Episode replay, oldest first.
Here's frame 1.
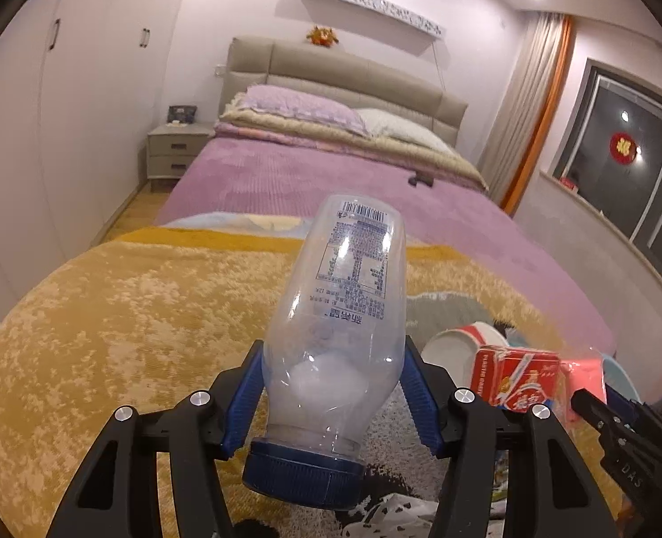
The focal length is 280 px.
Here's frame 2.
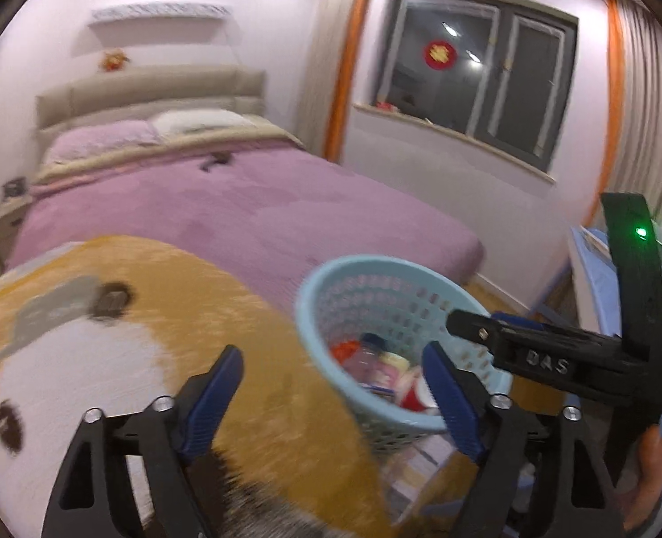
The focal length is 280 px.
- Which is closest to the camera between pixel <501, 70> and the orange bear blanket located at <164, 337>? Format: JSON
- {"result": "orange bear blanket located at <164, 337>"}
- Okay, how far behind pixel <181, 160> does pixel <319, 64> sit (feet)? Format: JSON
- {"result_ft": 2.3}
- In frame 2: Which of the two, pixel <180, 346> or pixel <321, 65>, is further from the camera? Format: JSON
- {"result": "pixel <321, 65>"}
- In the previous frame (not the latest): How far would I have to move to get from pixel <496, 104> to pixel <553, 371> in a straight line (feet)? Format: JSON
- {"result_ft": 9.4}
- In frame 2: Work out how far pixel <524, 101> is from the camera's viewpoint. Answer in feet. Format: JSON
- {"result_ft": 3.9}
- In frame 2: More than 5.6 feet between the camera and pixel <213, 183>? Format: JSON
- {"result": false}
